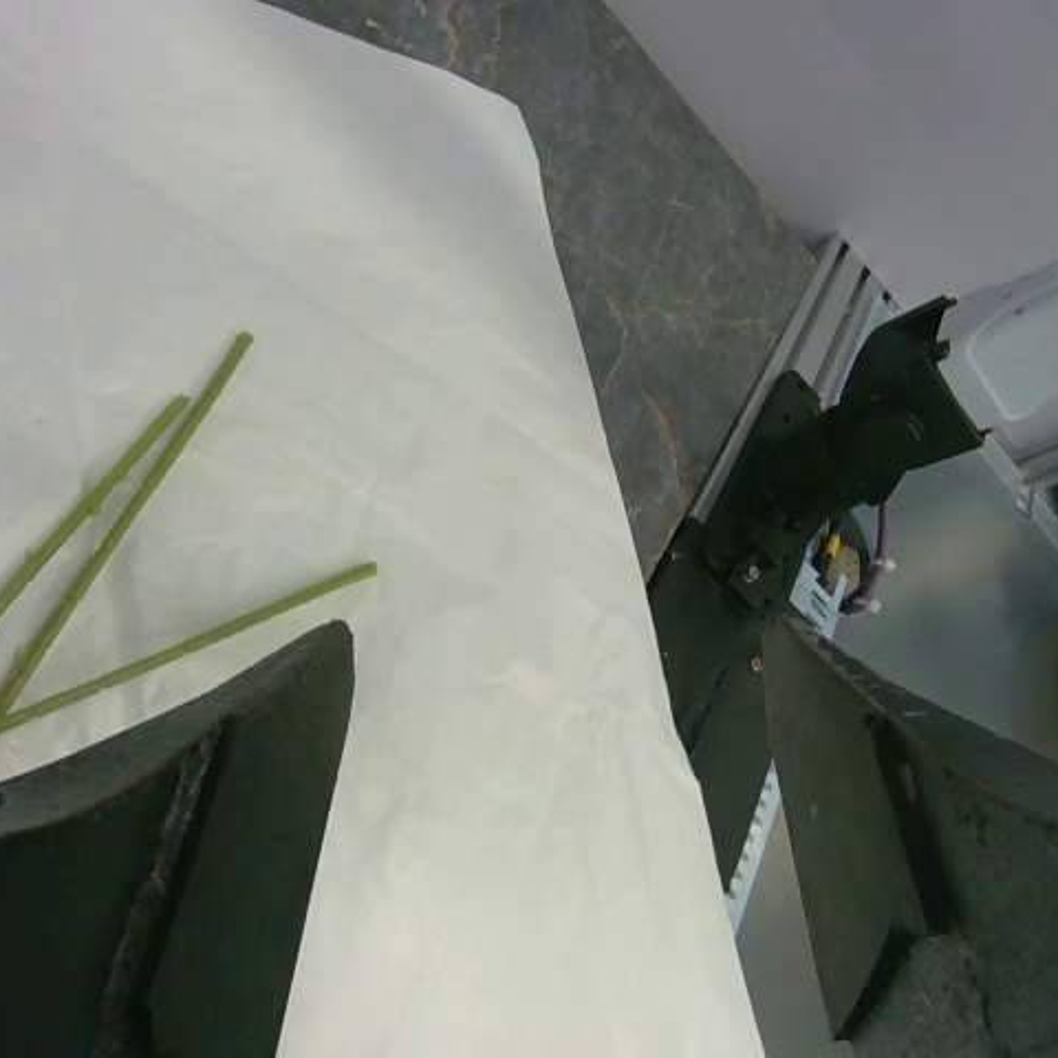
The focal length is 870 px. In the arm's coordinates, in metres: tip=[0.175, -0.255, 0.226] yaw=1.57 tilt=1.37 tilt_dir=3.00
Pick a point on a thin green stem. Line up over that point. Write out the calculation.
Thin green stem: pixel (84, 508)
Going straight down, the gripper lands at: (227, 798)
Gap right in the picture ~ -0.067 m
Gap up in the picture ~ 0.095 m
Picture right, in the arm's axes = (cos(yaw), sin(yaw)) = (cos(1.57), sin(1.57)) = (0.001, 1.000)
Picture up, in the arm's axes = (-sin(yaw), cos(yaw)) = (-1.000, 0.001)
Move = gap right * picture right + gap up * picture up = -0.067 * (0.001, 1.000) + 0.095 * (-1.000, 0.001) = (-0.095, -0.067) m
Target = tip + move = (0.175, -0.255) + (-0.095, -0.067) = (0.080, -0.322) m
Length of the move = sqrt((-0.095)**2 + (-0.067)**2) = 0.116 m
Already lined up (within 0.02 m)? 0.116 >= 0.02, so no
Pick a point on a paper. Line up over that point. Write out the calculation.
Paper: pixel (109, 186)
Going straight down, the gripper lands at: (227, 798)
Gap right in the picture ~ -0.089 m
Gap up in the picture ~ 0.241 m
Picture right, in the arm's axes = (cos(yaw), sin(yaw)) = (cos(1.57), sin(1.57)) = (0.001, 1.000)
Picture up, in the arm's axes = (-sin(yaw), cos(yaw)) = (-1.000, 0.001)
Move = gap right * picture right + gap up * picture up = -0.089 * (0.001, 1.000) + 0.241 * (-1.000, 0.001) = (-0.241, -0.089) m
Target = tip + move = (0.175, -0.255) + (-0.241, -0.089) = (-0.066, -0.344) m
Length of the move = sqrt((-0.241)**2 + (-0.089)**2) = 0.257 m
Already lined up (within 0.02 m)? 0.257 >= 0.02, so no
